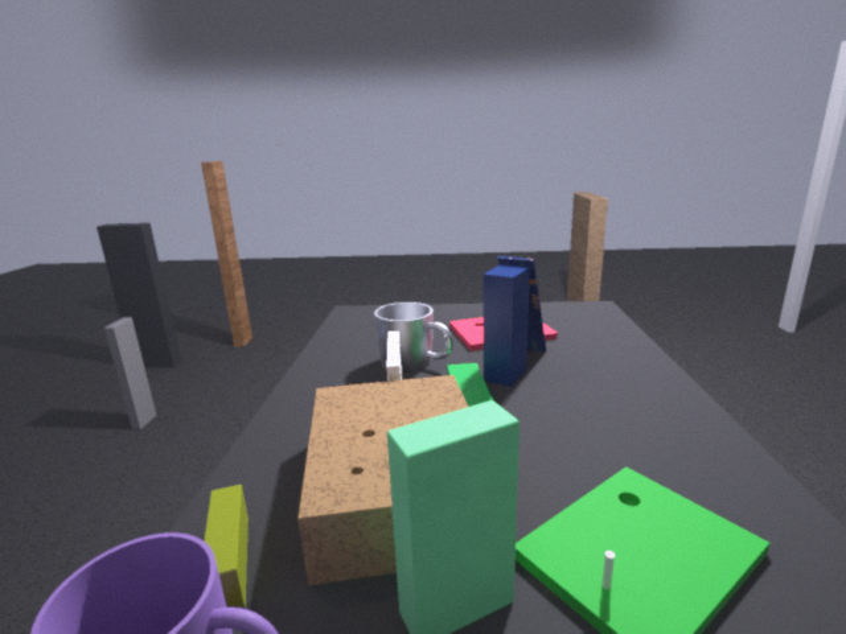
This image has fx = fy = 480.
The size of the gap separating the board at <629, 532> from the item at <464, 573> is 2.4 cm.
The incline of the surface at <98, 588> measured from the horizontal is 90°.
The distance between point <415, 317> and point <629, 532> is 45.3 cm.
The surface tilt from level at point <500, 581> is 90°.
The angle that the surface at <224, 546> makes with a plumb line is 90°.
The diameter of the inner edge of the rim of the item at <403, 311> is 8.1 cm.
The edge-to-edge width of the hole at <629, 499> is 1.9 cm.
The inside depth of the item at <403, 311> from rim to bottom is 7.6 cm.
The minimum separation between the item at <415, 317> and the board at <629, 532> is 29.4 cm.
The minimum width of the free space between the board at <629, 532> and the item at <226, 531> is 20.8 cm.
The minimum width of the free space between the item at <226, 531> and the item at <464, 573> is 11.4 cm.
